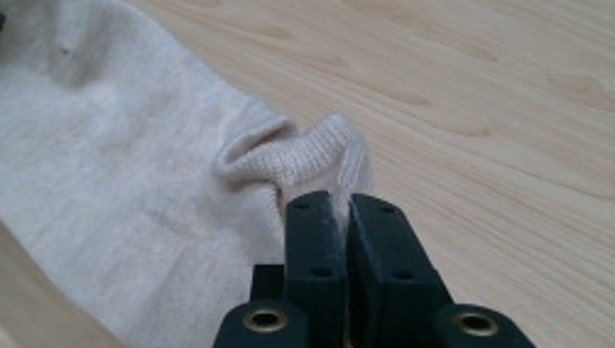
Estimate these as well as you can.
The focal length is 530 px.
Depth ordering question: the spot at [486, 123] in front of the spot at [275, 341] relative to the camera? True or false?
false
Which would the camera see as farther away: the spot at [567, 84] or the spot at [525, 150]?
the spot at [567, 84]
What's the camera's distance to the spot at [532, 204]? (in inches)
around 8.8 in
how far apart the spot at [486, 123] and the spot at [567, 84]
(in inches)
around 2.4 in
checking depth order, the spot at [33, 175] or the spot at [204, 214] nearer the camera?
the spot at [204, 214]
